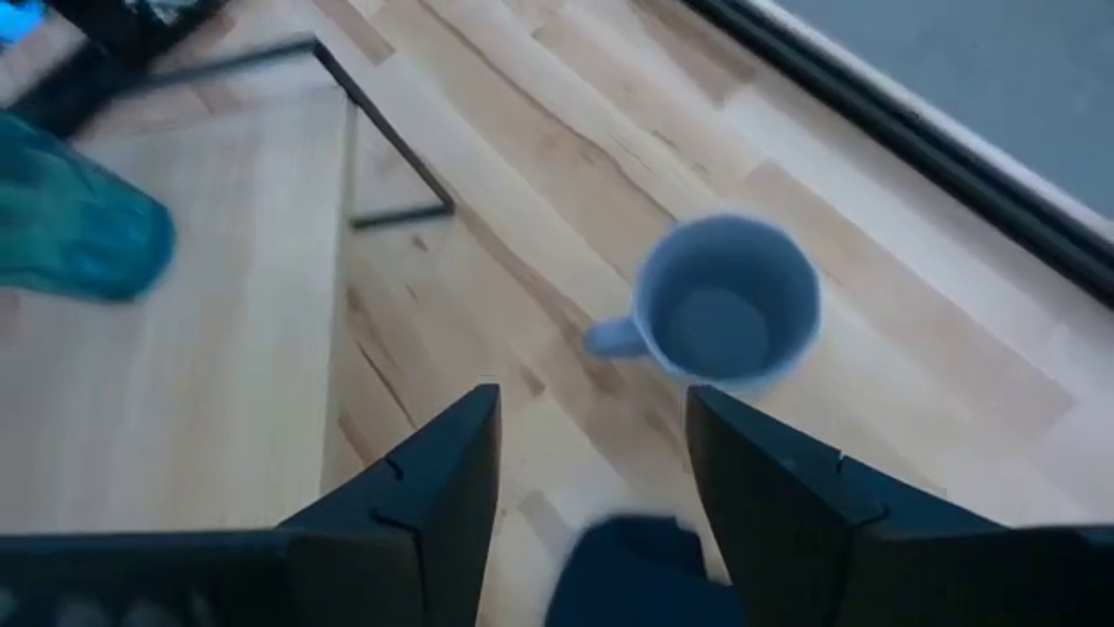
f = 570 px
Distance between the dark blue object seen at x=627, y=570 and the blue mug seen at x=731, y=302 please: The blue mug seen at x=731, y=302 lies at a distance from the dark blue object seen at x=627, y=570 of about 0.17 metres.
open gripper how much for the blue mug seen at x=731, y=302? The blue mug seen at x=731, y=302 is roughly 0.09 metres across.
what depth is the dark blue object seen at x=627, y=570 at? As far as I can tell, the dark blue object seen at x=627, y=570 is 0.31 metres from the camera.
